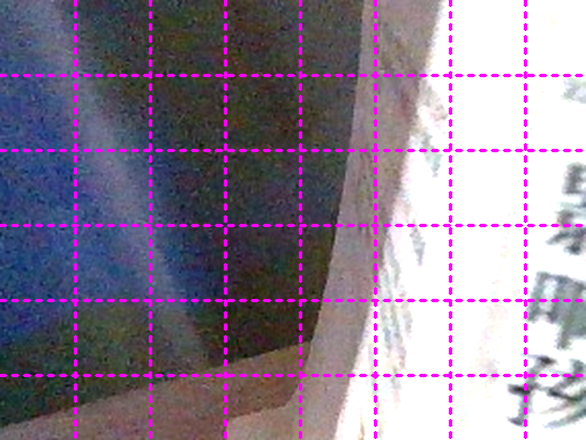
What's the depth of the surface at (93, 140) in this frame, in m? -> 0.374 m
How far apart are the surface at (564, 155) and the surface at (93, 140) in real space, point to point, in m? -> 0.336 m
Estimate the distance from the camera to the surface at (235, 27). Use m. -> 0.356 m
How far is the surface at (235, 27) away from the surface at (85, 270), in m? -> 0.133 m
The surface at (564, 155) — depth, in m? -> 0.056 m
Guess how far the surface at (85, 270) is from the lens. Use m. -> 0.394 m
